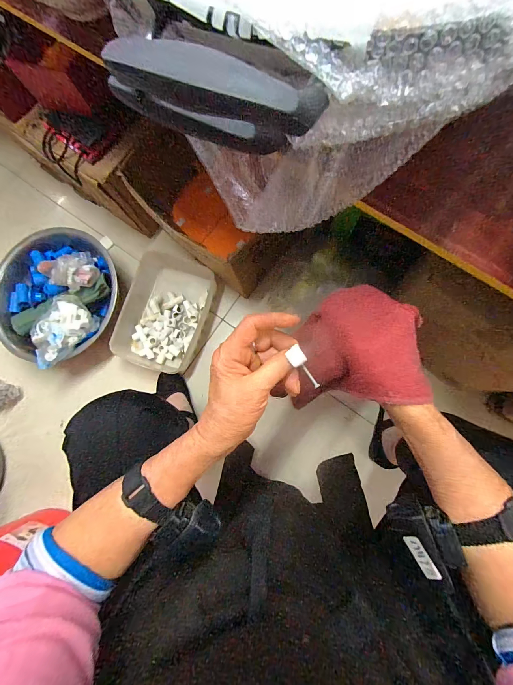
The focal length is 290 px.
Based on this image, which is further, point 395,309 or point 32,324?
point 32,324

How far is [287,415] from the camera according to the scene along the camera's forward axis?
2.499 ft

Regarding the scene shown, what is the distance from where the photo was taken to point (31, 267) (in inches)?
31.20

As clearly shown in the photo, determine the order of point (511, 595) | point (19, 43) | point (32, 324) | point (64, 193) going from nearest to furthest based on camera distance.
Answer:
point (511, 595) → point (19, 43) → point (32, 324) → point (64, 193)

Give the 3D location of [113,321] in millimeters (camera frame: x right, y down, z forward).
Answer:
(-362, -53, 743)

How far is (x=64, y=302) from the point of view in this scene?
724 millimetres

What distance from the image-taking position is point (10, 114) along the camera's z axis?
625mm

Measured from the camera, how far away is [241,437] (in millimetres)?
268

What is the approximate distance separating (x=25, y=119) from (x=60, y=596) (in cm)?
88.1

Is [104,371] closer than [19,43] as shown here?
No

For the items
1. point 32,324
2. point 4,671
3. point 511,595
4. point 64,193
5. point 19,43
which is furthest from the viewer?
point 64,193

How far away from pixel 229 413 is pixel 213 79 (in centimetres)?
21.3

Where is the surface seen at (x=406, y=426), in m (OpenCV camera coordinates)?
(0.133, 0.074, 0.259)

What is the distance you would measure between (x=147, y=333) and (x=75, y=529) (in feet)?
1.881

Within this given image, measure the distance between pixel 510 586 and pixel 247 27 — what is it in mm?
397

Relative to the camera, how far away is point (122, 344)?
2.551 ft

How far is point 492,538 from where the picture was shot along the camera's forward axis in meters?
0.230

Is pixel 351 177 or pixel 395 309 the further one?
pixel 395 309

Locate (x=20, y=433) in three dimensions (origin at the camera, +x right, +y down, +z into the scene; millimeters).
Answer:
(-695, 268, 862)

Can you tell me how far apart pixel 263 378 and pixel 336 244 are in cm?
47.9

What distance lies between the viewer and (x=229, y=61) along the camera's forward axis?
0.128 metres

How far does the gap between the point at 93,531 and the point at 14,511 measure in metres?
0.816

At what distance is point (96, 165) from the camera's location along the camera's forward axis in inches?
24.20
